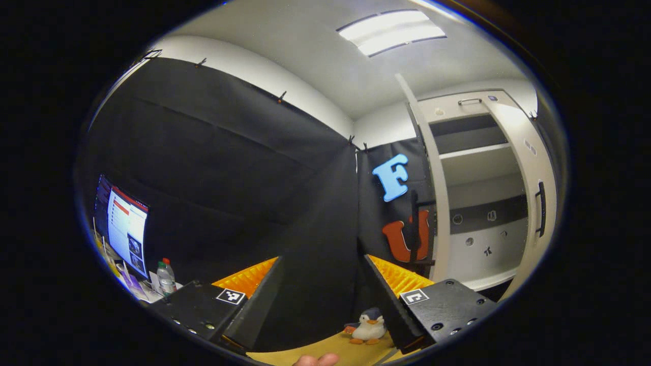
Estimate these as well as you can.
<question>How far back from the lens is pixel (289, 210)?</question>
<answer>around 76.5 cm</answer>
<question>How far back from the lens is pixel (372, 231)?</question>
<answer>around 103.3 cm</answer>
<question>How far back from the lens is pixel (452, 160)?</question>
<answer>around 39.0 cm</answer>
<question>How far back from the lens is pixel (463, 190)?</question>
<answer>around 48.5 cm</answer>
